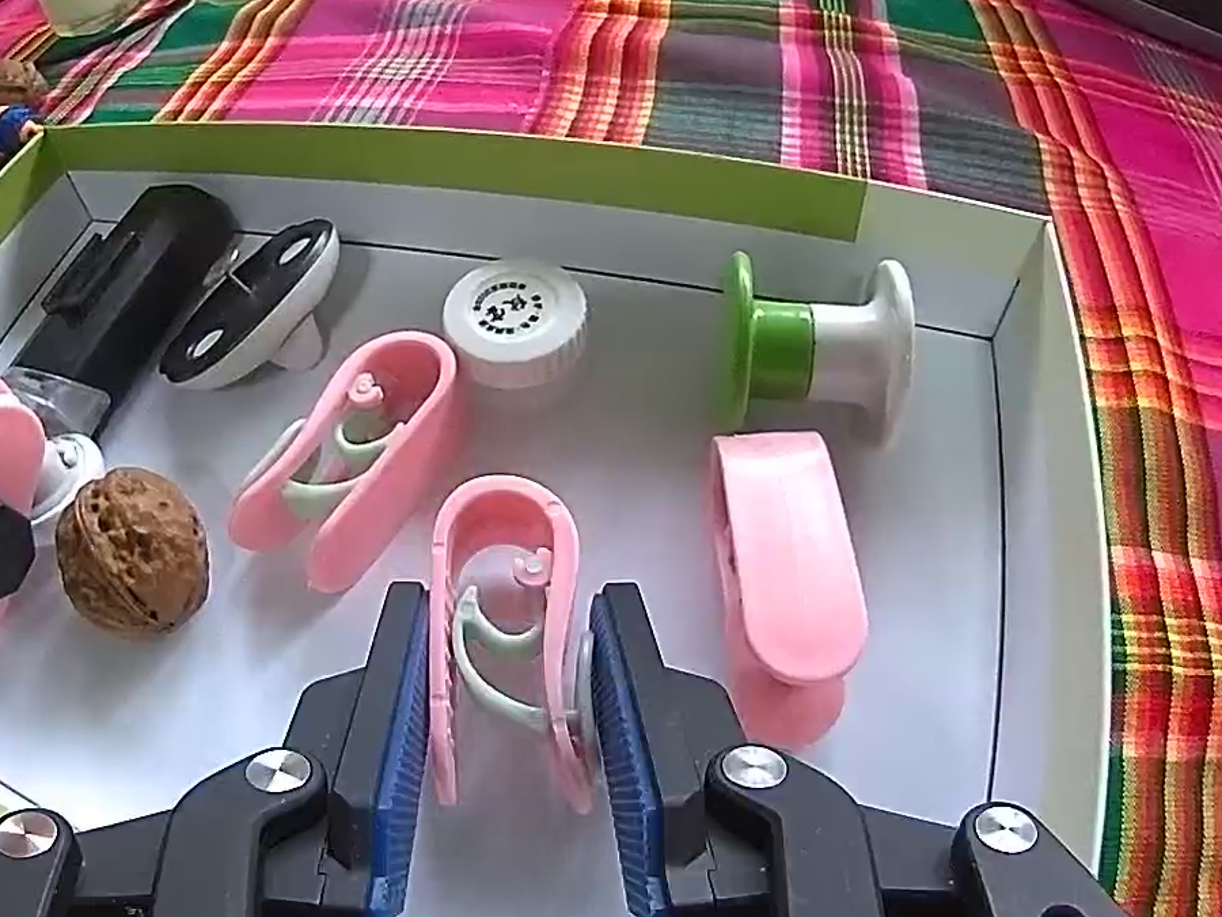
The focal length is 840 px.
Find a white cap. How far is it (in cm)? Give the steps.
Location: (512, 319)
Edge pixels: (444, 326), (585, 326)
Size in the image = 585 - 444 = 141 px
True size ≈ 2.5 cm
Depth = focal length * true size / size in the image = 840 * 2.5 / 141 = 14.9 cm
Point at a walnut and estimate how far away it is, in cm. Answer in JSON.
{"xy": [128, 534], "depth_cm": 12.7}
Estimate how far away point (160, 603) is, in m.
0.127
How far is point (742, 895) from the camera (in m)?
0.065
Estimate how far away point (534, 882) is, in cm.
10.9
